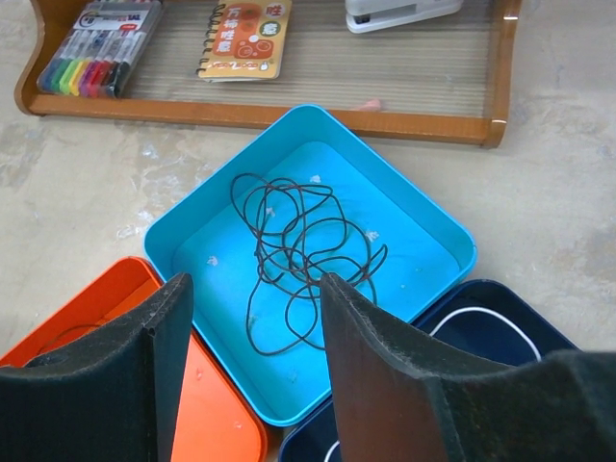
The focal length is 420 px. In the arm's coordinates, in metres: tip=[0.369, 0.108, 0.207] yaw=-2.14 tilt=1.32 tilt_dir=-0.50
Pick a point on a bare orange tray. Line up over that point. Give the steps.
Bare orange tray: pixel (477, 129)
Where the gripper would land: (320, 356)
Error right in the image: about 0.139 m
Error up in the image: about 0.166 m
Image right, in the arm's axes = (cos(yaw), sin(yaw)) = (cos(-2.14), sin(-2.14)) = (-0.539, -0.842)
Image up, in the arm's axes = (-sin(yaw), cos(yaw)) = (0.842, -0.539)
Move = error right * image right + error up * image up = 0.139 * (-0.539, -0.842) + 0.166 * (0.842, -0.539) = (0.065, -0.207) m
Target = tip + move = (0.369, 0.108) + (0.065, -0.207) = (0.434, -0.099) m
Distance to move = sqrt(0.065^2 + (-0.207)^2) = 0.217 m
Lined up already (within 0.02 m)? 0.217 >= 0.02, so no
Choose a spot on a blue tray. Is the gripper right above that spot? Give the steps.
Blue tray: pixel (307, 149)
Where the gripper would land: (320, 356)
Error right in the image: about -0.001 m
Error up in the image: about 0.185 m
Image right, in the arm's axes = (cos(yaw), sin(yaw)) = (cos(-2.14), sin(-2.14)) = (-0.539, -0.842)
Image up, in the arm's axes = (-sin(yaw), cos(yaw)) = (0.842, -0.539)
Move = error right * image right + error up * image up = -0.001 * (-0.539, -0.842) + 0.185 * (0.842, -0.539) = (0.156, -0.099) m
Target = tip + move = (0.369, 0.108) + (0.156, -0.099) = (0.525, 0.009) m
Distance to move = sqrt(0.156^2 + (-0.099)^2) = 0.185 m
Lined up (within 0.02 m)? 0.185 >= 0.02, so no
